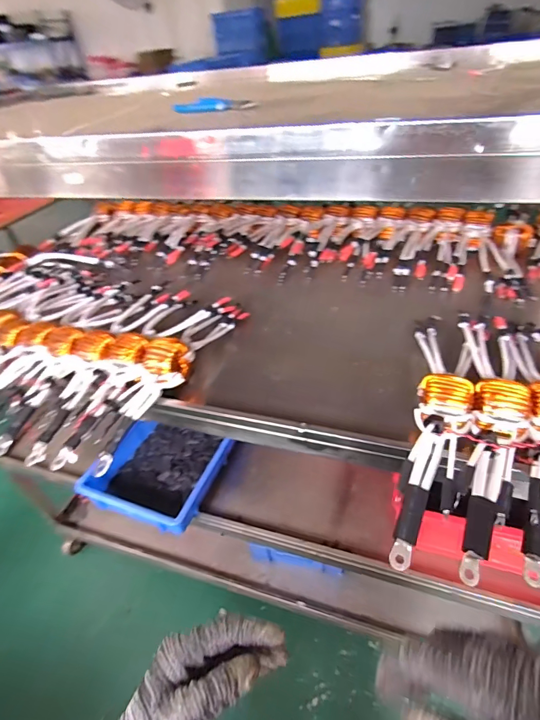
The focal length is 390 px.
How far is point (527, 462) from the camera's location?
0.490 metres

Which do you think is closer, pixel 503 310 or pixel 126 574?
pixel 503 310

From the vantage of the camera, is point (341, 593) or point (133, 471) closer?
point (133, 471)

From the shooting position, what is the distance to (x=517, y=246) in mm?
936

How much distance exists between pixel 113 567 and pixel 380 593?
37.37 inches

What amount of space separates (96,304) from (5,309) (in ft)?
0.611

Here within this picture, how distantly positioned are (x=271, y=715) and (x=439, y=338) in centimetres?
109.9

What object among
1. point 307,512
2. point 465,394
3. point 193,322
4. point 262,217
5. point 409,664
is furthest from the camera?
point 262,217

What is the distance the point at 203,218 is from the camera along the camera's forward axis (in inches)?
46.02

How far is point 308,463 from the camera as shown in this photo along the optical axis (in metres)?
0.986

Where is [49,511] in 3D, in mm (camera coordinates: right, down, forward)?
(-785, 540, 1381)

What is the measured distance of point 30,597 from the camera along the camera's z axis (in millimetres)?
1338

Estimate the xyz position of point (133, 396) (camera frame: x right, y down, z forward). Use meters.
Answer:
(-0.227, 0.061, 0.646)

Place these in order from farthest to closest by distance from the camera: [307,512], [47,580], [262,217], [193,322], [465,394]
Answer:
[47,580], [262,217], [307,512], [193,322], [465,394]

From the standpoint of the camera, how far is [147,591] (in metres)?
1.424

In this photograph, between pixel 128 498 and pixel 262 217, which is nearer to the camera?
pixel 128 498

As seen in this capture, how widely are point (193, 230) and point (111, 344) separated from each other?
0.553m

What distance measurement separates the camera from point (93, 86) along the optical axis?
1203 millimetres

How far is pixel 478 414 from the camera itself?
0.526m

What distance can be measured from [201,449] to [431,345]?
2.167ft

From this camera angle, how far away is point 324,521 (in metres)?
0.911

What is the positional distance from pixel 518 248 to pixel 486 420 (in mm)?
631

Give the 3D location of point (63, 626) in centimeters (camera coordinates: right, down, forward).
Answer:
(-71.6, 92.1, 134.5)
